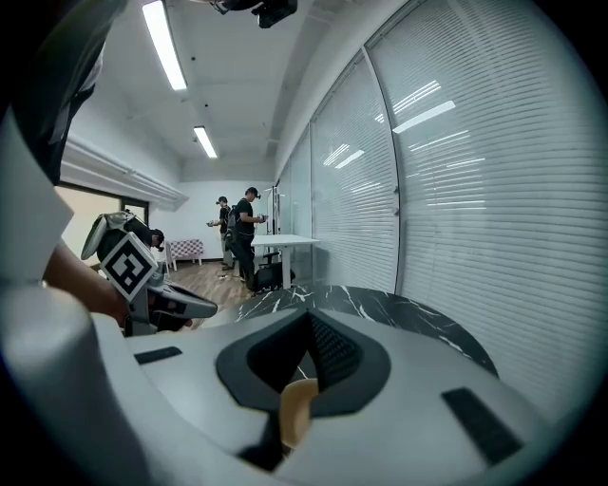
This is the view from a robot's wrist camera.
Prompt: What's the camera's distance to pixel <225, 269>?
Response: 3.08 m

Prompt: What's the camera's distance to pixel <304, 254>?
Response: 1.93 m

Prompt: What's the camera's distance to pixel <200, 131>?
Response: 1.87 m

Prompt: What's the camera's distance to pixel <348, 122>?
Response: 0.87 m

